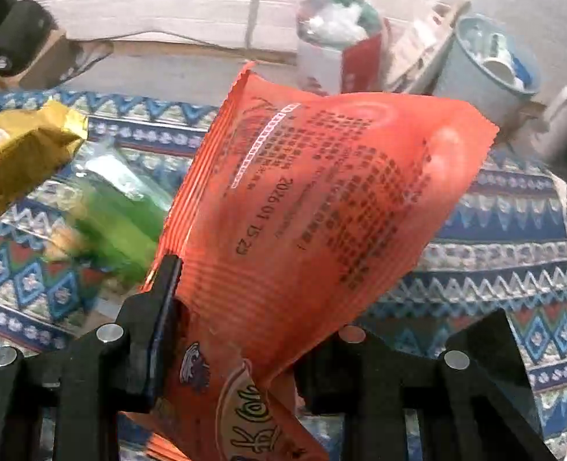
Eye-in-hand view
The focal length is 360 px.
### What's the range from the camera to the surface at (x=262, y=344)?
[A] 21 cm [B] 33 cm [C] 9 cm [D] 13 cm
C

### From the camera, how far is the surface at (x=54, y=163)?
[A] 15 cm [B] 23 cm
A

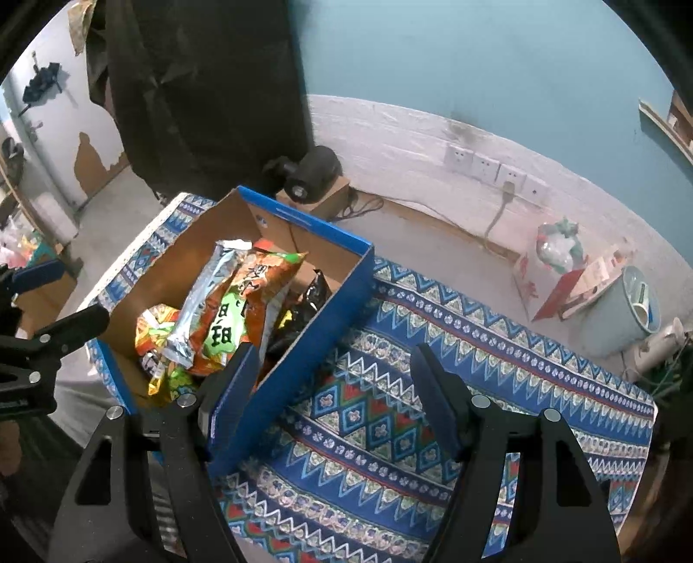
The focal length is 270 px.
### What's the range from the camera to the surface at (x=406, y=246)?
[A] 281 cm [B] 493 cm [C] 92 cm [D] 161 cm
C

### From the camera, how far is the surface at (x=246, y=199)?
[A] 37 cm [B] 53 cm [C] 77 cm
A

